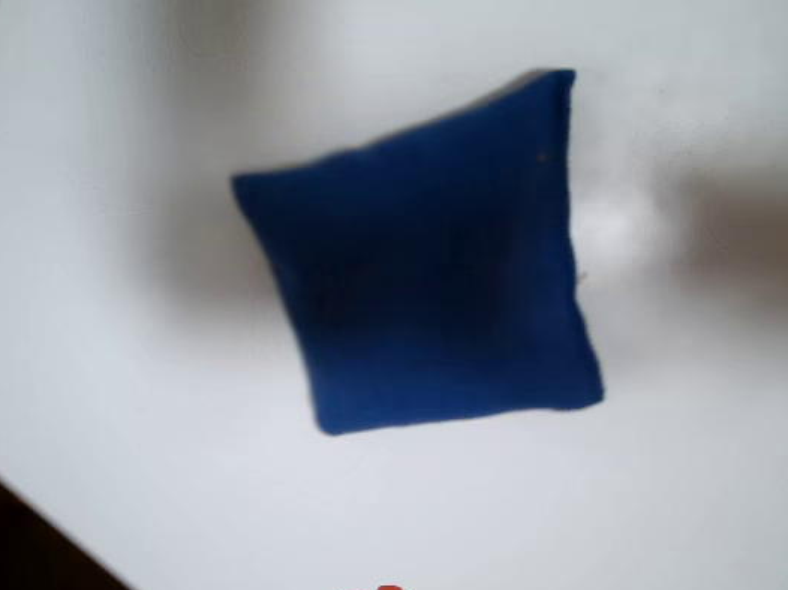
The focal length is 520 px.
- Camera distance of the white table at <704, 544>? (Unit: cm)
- Looks like 22.7 centimetres.
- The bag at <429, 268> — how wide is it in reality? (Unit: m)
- My estimate is 0.112 metres.
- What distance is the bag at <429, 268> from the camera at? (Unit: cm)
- Roughly 20.2 centimetres.
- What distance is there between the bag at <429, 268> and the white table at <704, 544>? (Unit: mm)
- Straight line: 173 millimetres.
